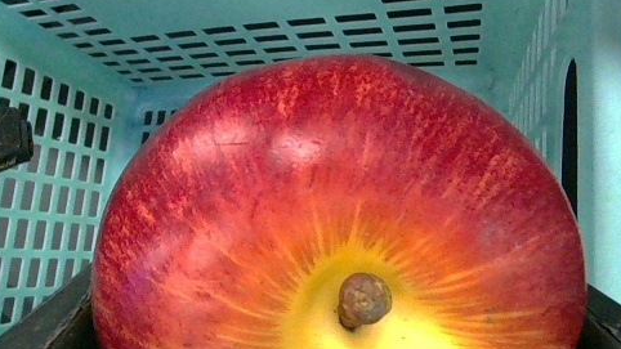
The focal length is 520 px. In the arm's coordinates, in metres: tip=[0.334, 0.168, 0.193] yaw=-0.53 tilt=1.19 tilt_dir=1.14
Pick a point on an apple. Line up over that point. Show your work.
Apple: pixel (342, 240)
Spot straight below the gripper: (322, 269)
Error right in the image: about 0.008 m
Error up in the image: about -0.012 m (measured in the arm's xy plane; from this camera angle, the point appears above the landing spot)
Image right, in the arm's axes = (cos(yaw), sin(yaw)) = (cos(-0.53), sin(-0.53)) = (0.863, -0.506)
Image up, in the arm's axes = (-sin(yaw), cos(yaw)) = (0.506, 0.863)
Move = error right * image right + error up * image up = 0.008 * (0.863, -0.506) + (-0.012) * (0.506, 0.863) = (0.001, -0.014) m
Target = tip + move = (0.334, 0.168) + (0.001, -0.014) = (0.335, 0.154) m
Distance to move = sqrt(0.001^2 + (-0.014)^2) = 0.014 m
Lined up before moving (within 0.02 m)? 0.014 < 0.02, so yes
